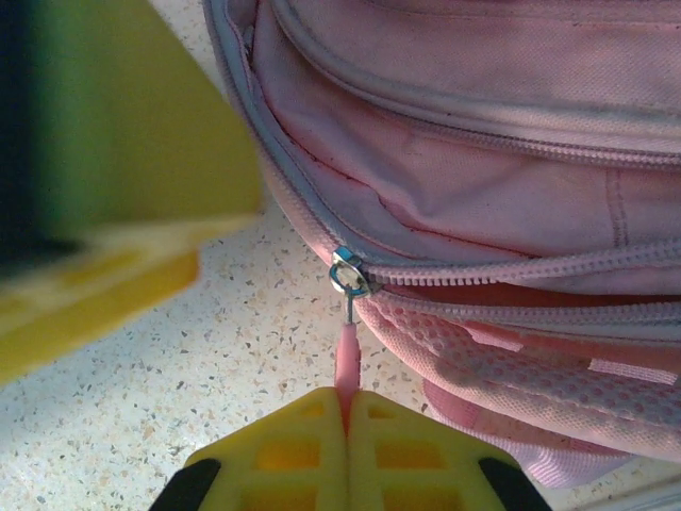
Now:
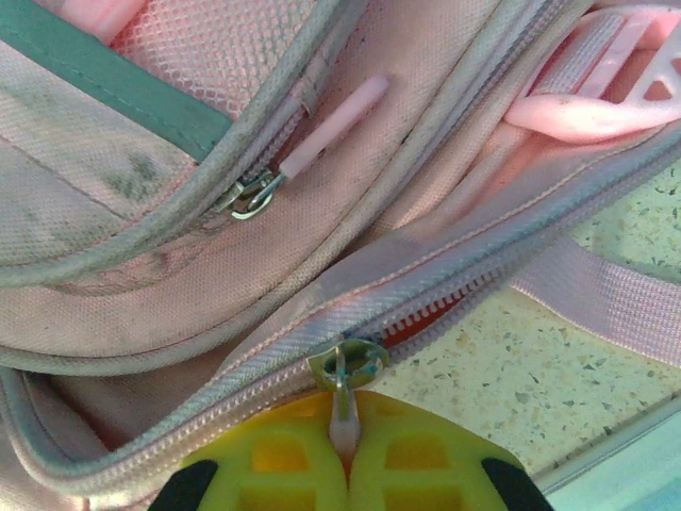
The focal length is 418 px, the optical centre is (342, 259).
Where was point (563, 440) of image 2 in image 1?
out of view
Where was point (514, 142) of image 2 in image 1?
out of view
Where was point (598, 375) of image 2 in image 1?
out of view
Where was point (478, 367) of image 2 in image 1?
out of view
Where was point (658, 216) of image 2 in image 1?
out of view
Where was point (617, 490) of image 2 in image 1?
out of view
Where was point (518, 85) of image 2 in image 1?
out of view
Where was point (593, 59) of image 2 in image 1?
out of view
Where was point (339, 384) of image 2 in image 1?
moved
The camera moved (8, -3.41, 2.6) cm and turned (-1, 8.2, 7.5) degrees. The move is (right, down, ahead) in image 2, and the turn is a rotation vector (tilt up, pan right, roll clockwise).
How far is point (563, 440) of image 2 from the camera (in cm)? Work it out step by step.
Match in image 1: out of view, so can't triangulate
Estimated depth ≈ 13.0 cm
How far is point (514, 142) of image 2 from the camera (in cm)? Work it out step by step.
Match in image 1: out of view, so can't triangulate
Estimated depth ≈ 10.9 cm
